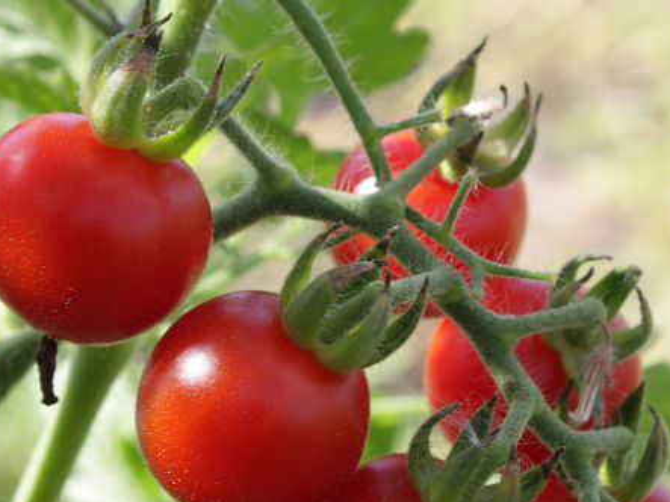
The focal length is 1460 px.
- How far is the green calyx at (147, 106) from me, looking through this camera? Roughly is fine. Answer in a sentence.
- It's 7 in away.
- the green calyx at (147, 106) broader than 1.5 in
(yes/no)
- no
